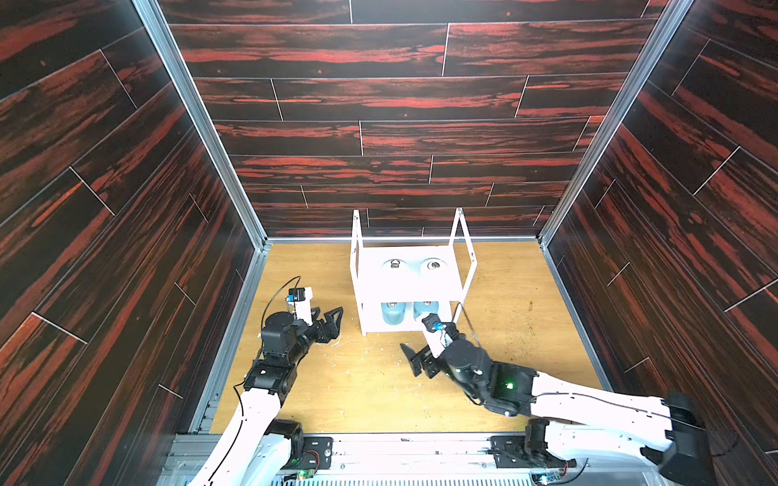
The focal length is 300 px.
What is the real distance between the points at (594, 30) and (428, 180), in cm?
54.3
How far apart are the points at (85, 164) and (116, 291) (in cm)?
24.6
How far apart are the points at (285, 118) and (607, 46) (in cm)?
85.5
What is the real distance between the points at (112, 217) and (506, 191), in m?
1.107
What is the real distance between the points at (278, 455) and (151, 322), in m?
0.431
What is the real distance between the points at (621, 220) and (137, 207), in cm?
123.4
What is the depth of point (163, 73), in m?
0.755
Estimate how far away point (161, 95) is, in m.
0.732
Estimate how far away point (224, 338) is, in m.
1.007
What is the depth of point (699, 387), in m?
0.640
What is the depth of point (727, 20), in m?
0.587
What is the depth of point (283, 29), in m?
0.703
